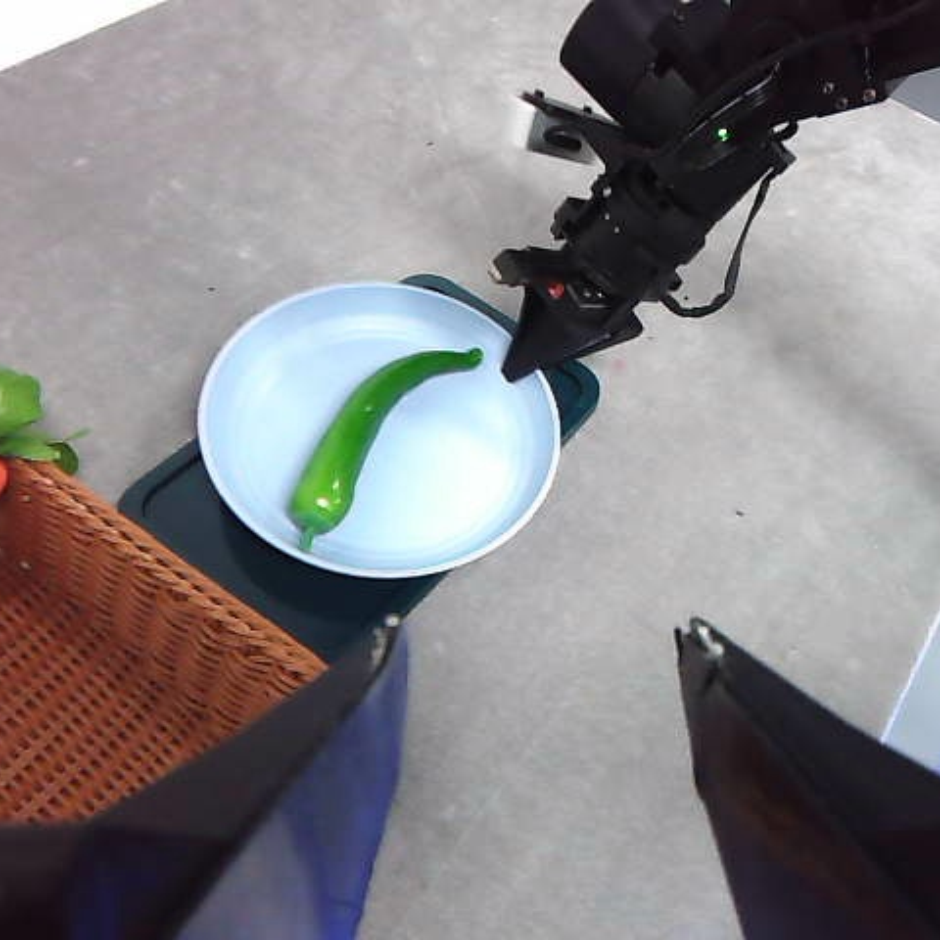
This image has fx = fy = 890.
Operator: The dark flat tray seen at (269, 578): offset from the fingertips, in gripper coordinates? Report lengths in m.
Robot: The fingertips will meet the dark flat tray seen at (269, 578) after a gripper-frame move of 0.149 m left, 0.148 m down and 0.319 m forward.
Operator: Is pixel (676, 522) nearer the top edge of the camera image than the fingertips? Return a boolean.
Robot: True.
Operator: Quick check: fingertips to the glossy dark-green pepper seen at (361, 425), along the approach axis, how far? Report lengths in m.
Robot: 0.391 m forward.
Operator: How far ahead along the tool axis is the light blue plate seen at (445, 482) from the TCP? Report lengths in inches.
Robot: 15.2 in more.
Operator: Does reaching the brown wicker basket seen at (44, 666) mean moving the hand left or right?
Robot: I'd say left.
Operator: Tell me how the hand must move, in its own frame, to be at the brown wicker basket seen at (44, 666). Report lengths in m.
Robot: Move the gripper 0.241 m left, 0.166 m down and 0.262 m forward.
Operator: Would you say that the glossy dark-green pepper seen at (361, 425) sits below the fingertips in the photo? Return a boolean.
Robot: False.
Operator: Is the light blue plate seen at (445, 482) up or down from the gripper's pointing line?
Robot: In the tool frame, pointing straight at the light blue plate seen at (445, 482) requires the gripper to move down.
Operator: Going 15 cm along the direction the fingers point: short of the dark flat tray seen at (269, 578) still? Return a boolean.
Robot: True
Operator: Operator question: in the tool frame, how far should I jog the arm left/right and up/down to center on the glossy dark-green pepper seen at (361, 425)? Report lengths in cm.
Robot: Shift 11.0 cm left and 8.6 cm down.
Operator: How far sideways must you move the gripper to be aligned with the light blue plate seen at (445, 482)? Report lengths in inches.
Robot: Just about 2.4 in left.
